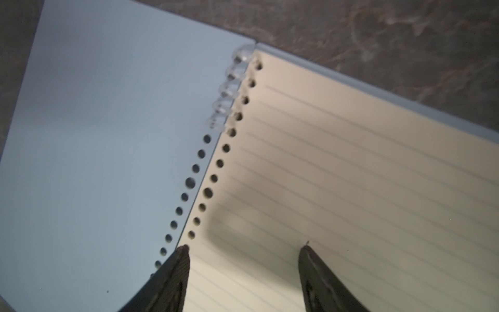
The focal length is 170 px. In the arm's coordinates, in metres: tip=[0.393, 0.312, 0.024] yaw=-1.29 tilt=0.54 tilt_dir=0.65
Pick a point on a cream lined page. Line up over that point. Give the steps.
Cream lined page: pixel (351, 189)
Going straight down, the gripper lands at: (249, 244)
Gap right in the picture: about 0.057 m
Gap up in the picture: about 0.034 m
Picture right, in the arm's axes = (cos(yaw), sin(yaw)) = (cos(-1.29), sin(-1.29)) = (0.277, -0.961)
Picture up, in the arm's axes = (-sin(yaw), cos(yaw)) = (0.961, 0.277)
Move = gap right * picture right + gap up * picture up = 0.057 * (0.277, -0.961) + 0.034 * (0.961, 0.277) = (0.048, -0.045) m
Goal = tip + move = (0.393, 0.312) + (0.048, -0.045) = (0.441, 0.267) m
Length of the move = sqrt(0.048^2 + (-0.045)^2) = 0.066 m
Already lined up (within 0.02 m)? 0.066 >= 0.02, so no
